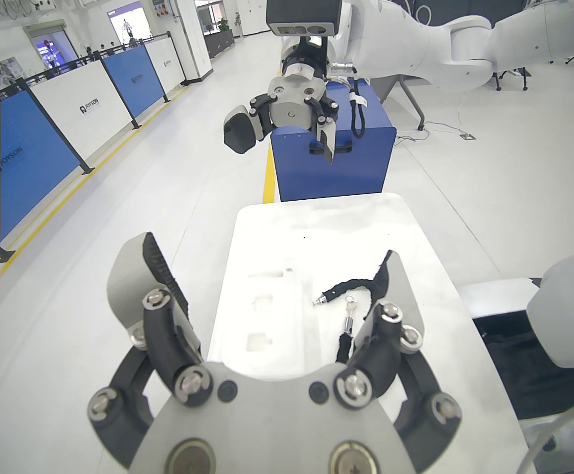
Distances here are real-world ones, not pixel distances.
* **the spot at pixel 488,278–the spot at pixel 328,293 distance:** 122 centimetres
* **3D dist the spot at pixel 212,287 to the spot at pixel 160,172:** 183 centimetres
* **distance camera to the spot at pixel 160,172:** 248 centimetres
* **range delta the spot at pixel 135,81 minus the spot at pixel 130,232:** 191 centimetres
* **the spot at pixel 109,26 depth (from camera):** 405 centimetres
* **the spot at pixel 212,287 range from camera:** 135 centimetres
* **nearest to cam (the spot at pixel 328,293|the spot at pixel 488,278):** the spot at pixel 328,293
